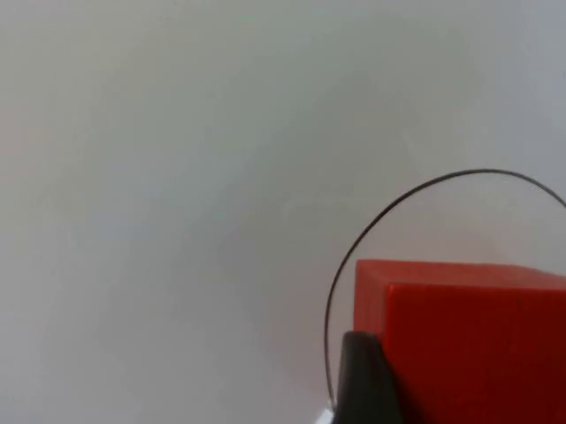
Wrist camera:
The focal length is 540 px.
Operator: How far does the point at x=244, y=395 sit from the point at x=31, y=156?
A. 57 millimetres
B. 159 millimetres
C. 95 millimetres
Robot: C. 95 millimetres
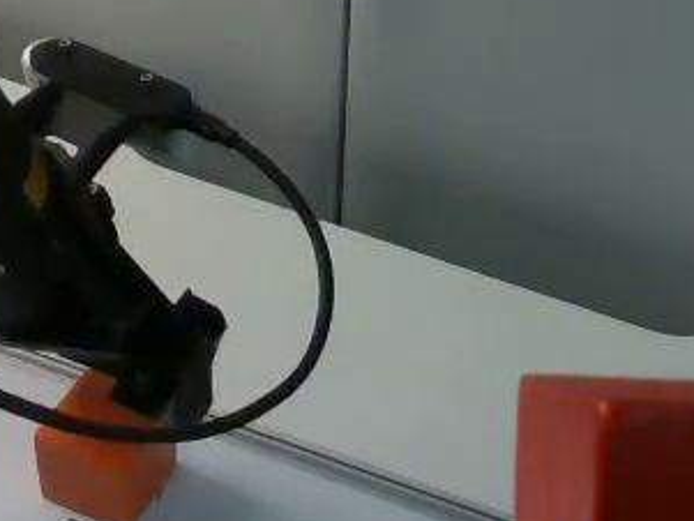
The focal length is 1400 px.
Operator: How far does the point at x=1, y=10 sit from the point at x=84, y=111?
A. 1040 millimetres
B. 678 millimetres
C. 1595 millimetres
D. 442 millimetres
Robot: D. 442 millimetres
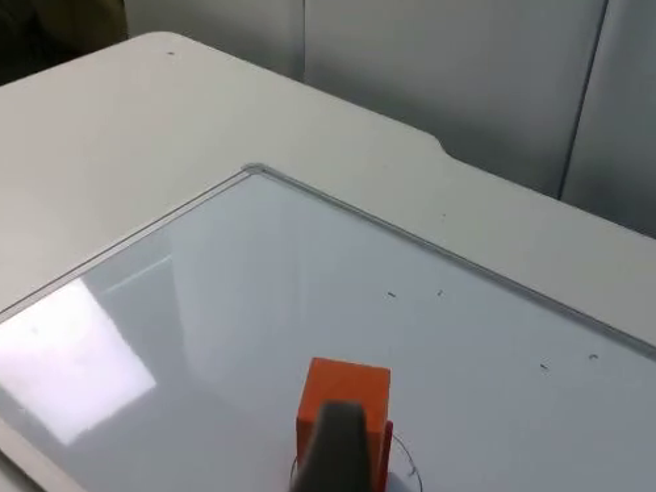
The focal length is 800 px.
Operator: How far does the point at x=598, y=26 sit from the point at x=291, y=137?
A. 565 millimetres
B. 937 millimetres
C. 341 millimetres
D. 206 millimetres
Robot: C. 341 millimetres
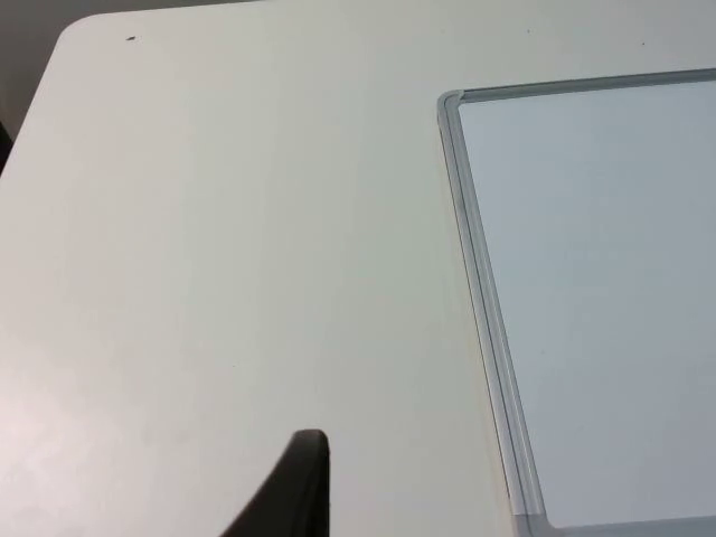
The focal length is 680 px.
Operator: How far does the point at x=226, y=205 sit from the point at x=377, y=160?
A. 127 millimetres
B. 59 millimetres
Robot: A. 127 millimetres
